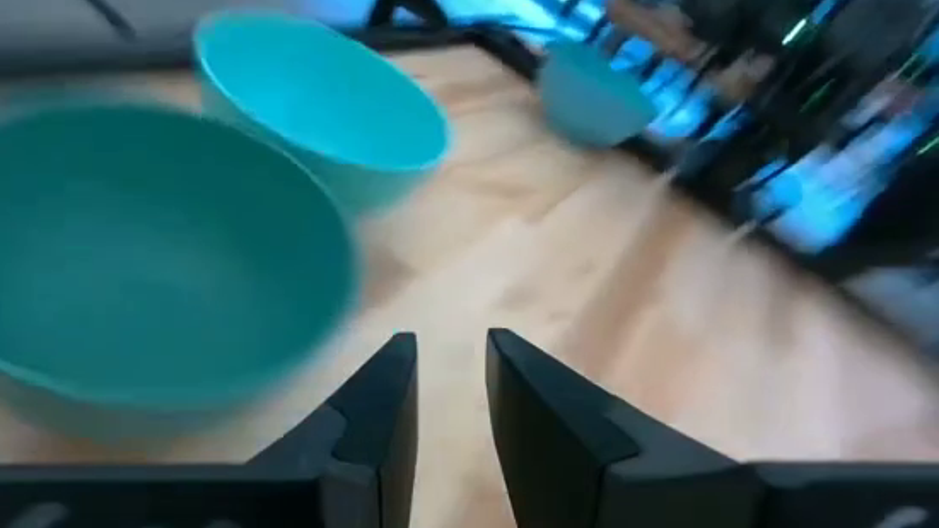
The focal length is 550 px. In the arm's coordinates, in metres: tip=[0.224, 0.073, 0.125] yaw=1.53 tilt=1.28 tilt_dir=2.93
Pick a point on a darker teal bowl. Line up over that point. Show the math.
Darker teal bowl: at (120, 262)
Going straight down, the gripper lands: below the picture
Error right in the picture ≈ -0.084 m
Error up in the picture ≈ 0.118 m
Picture right, in the arm's axes = (cos(yaw), sin(yaw)) = (cos(1.53), sin(1.53)) = (0.041, 0.999)
Picture up, in the arm's axes = (-sin(yaw), cos(yaw)) = (-0.999, 0.041)
Move = error right · picture right + error up · picture up = -0.084 · (0.041, 0.999) + 0.118 · (-0.999, 0.041) = (-0.121, -0.079) m
Goal = tip + move = (0.224, 0.073) + (-0.121, -0.079) = (0.103, -0.006) m
Length of the move = √((-0.121)² + (-0.079)²) = 0.145 m
Lined up already (within 0.02 m)? 0.145 ≥ 0.02, so no
